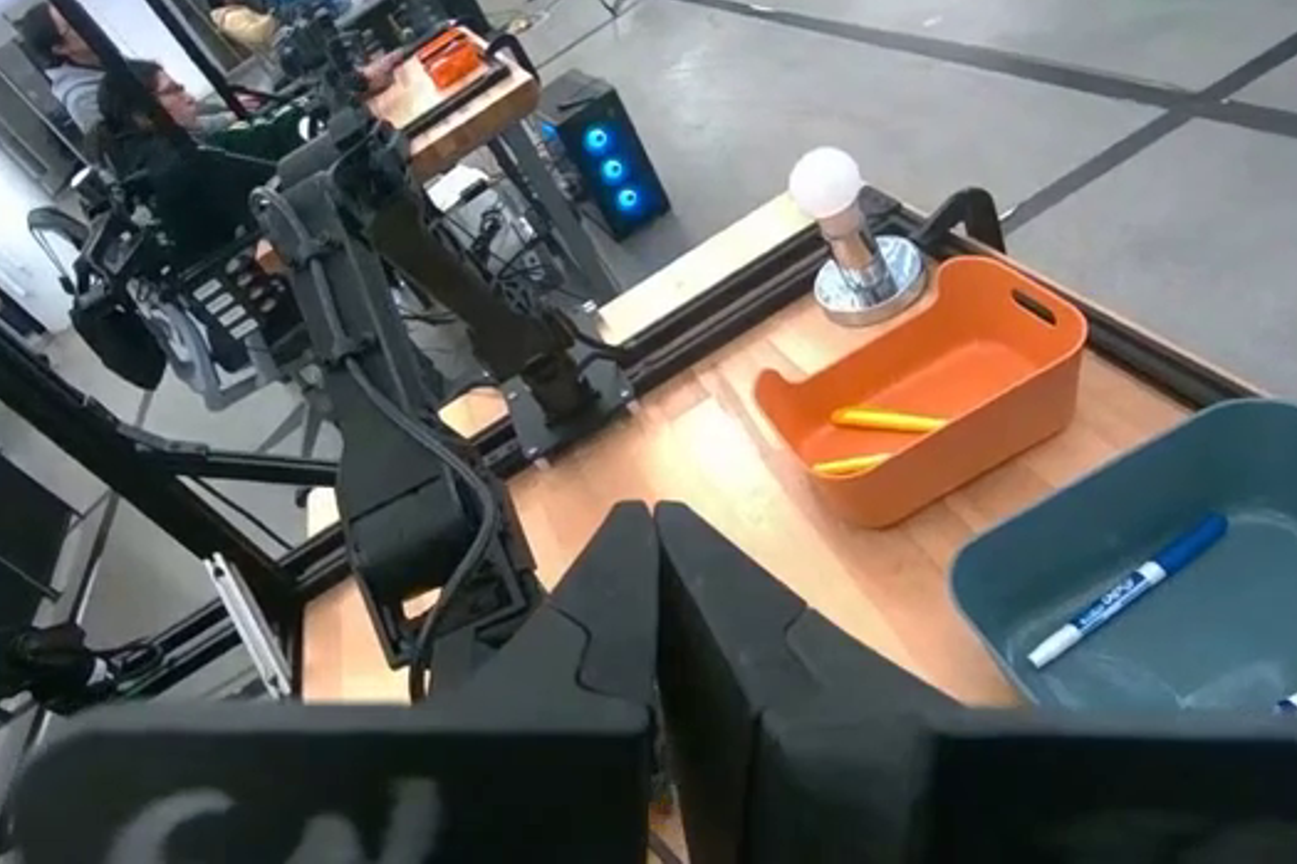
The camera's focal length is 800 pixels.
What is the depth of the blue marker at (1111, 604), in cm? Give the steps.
Actual size ≈ 13.7 cm
Edge pixels: (1033, 664), (1224, 519)
Apparent size = √((1224 - 1033)² + (664 - 519)²) = 240 px
Distance = focal length · actual size / apparent size = 800 · 13.7 / 240 = 45.7 cm
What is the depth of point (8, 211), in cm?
461.9
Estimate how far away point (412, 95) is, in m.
2.180
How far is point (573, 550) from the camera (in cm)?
70.5
